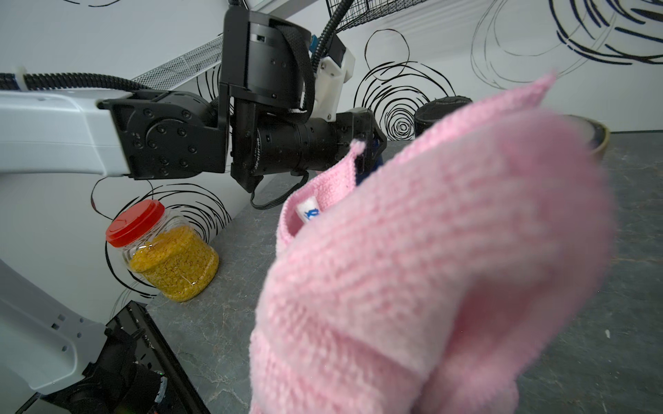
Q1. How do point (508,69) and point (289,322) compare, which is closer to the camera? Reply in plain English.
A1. Point (289,322), it seems.

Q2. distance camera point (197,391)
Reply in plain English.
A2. The camera is 37.5 cm from point (197,391).

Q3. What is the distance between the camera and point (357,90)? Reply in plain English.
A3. The camera is 71.7 cm from point (357,90).

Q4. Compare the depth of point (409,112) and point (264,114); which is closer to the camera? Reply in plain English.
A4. Point (264,114), by the look of it.

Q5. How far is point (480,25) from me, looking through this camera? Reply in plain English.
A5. Around 47.2 cm.

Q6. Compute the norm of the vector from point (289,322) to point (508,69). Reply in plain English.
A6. About 65.9 cm, straight-line.

